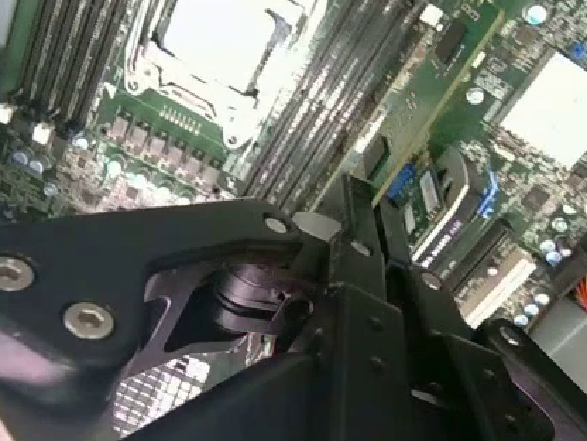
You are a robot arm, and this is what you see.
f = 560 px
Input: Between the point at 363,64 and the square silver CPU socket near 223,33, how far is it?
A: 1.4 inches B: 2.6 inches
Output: B: 2.6 inches
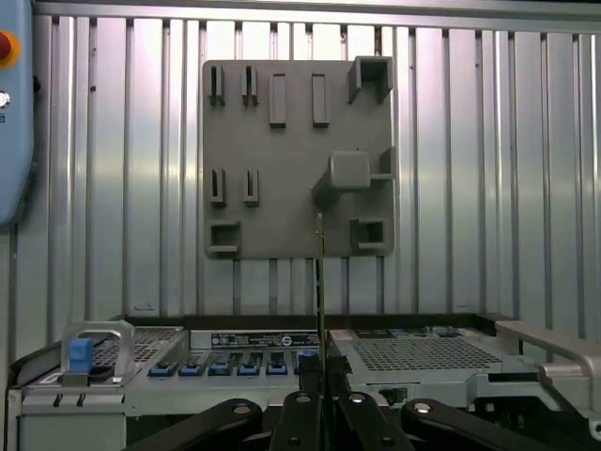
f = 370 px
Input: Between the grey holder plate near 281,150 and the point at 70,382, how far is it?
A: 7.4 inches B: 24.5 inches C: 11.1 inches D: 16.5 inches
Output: C: 11.1 inches
